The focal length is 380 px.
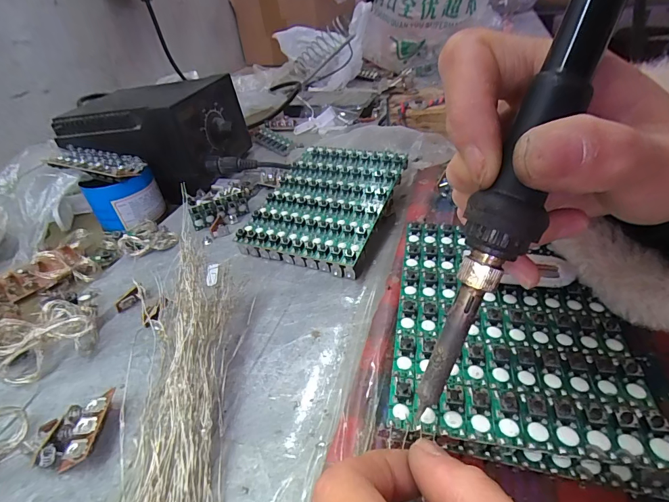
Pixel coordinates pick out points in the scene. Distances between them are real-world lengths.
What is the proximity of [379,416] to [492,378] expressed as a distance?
0.172 ft

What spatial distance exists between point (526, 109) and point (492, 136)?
0.047 feet

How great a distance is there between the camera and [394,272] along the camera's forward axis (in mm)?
244

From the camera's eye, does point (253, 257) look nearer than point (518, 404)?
No

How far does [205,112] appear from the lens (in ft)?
1.161

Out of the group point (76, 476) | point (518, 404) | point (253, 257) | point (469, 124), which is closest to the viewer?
point (469, 124)

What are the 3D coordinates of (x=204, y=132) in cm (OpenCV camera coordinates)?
(-12.1, -11.0, 35.3)

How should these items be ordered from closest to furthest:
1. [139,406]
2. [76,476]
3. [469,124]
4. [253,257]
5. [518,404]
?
[469,124], [518,404], [76,476], [139,406], [253,257]

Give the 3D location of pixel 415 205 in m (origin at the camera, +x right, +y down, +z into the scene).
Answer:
(0.065, -0.037, 0.306)

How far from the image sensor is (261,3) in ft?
2.367

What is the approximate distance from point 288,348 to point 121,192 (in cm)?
20.1

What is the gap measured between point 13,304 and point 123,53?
0.417m

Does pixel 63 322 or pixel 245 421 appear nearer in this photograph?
pixel 245 421

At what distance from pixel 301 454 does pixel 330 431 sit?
1.6 cm

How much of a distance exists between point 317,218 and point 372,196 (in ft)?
0.148

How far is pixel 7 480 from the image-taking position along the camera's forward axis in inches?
6.50

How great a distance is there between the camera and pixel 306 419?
0.178m

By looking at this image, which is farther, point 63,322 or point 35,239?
point 35,239

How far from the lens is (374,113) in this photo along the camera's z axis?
1.642ft

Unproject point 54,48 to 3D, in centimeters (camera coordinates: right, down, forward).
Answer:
(-33.1, -23.9, 44.8)

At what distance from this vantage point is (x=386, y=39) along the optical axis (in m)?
0.616

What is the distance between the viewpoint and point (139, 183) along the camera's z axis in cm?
31.2

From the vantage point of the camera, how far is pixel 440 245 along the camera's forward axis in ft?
0.722
